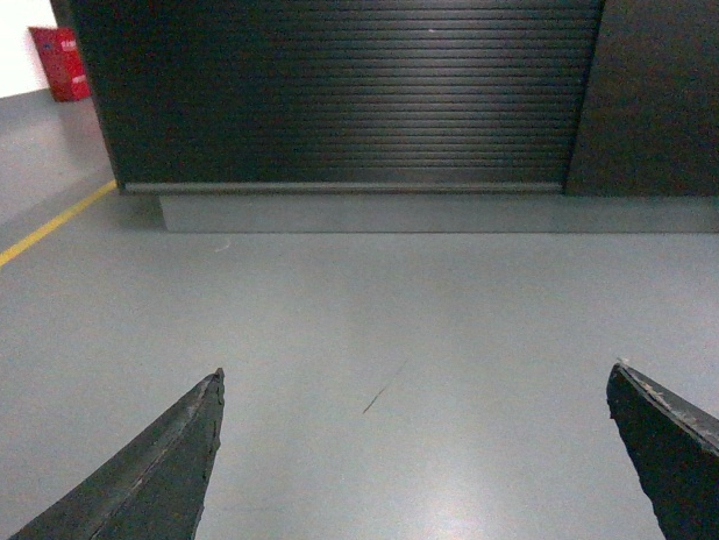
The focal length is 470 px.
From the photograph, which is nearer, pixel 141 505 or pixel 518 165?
pixel 141 505

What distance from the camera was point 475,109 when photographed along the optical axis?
1.271 m

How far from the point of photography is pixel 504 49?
1.206 metres

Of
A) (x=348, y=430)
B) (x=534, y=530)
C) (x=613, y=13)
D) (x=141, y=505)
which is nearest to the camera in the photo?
(x=141, y=505)

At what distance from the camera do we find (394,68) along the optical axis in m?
1.240

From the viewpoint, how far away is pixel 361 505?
70.6 cm

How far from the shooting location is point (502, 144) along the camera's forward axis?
4.263ft

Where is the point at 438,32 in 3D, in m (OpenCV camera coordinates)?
(0.198, -0.603, 1.197)

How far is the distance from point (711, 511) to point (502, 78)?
1.326 m

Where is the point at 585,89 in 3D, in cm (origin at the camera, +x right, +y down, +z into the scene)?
(60.3, -48.3, 125.2)

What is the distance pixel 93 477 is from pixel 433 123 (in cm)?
131.4

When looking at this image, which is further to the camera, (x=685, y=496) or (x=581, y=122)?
(x=581, y=122)

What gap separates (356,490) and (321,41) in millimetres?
1050

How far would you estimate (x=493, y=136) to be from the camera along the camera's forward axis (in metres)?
1.292

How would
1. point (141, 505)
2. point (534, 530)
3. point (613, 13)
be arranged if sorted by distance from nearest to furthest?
point (141, 505)
point (534, 530)
point (613, 13)

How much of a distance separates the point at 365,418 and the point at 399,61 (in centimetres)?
90.4

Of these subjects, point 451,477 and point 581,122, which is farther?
point 581,122

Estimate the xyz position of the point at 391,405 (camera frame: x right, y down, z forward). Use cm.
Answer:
(5.9, 25.4, 87.6)

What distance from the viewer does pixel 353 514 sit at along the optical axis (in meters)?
0.693

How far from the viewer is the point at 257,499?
2.343 feet

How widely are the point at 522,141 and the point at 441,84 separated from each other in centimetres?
27.3

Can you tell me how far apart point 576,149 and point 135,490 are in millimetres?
1433

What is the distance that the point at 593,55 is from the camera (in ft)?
3.924
